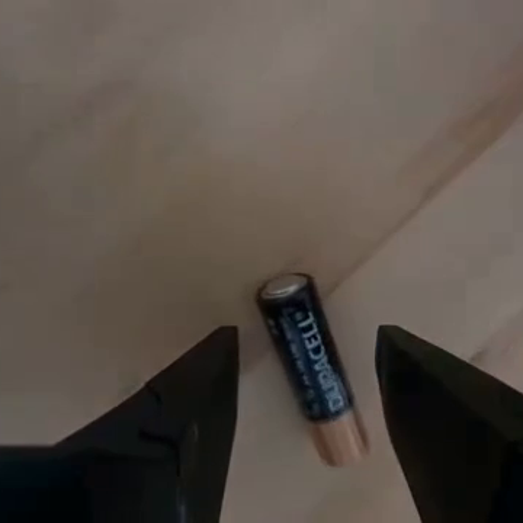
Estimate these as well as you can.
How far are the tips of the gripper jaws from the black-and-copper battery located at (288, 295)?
0.013 m
